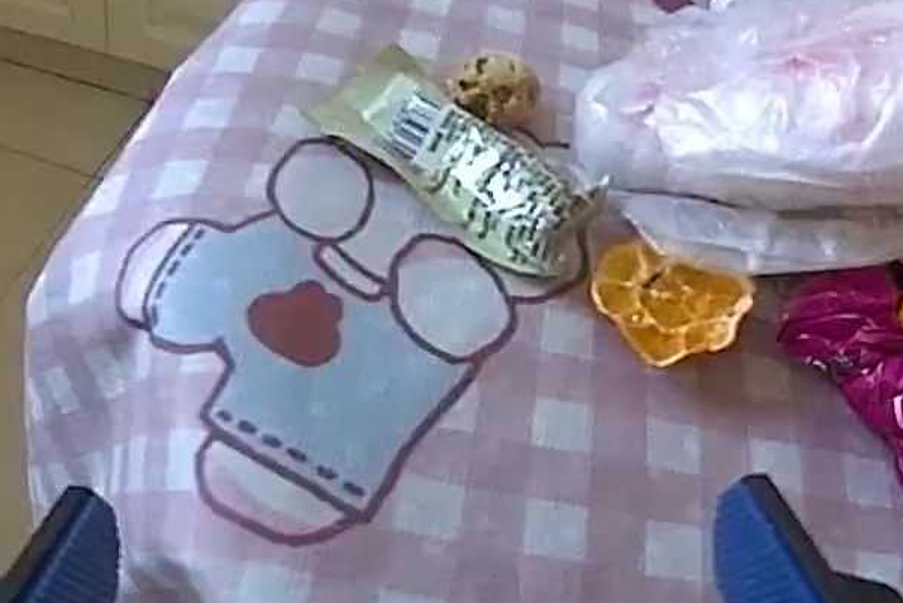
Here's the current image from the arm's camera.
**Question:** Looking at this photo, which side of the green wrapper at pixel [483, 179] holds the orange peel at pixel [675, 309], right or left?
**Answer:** right

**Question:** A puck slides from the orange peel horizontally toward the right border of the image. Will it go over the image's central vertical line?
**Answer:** no

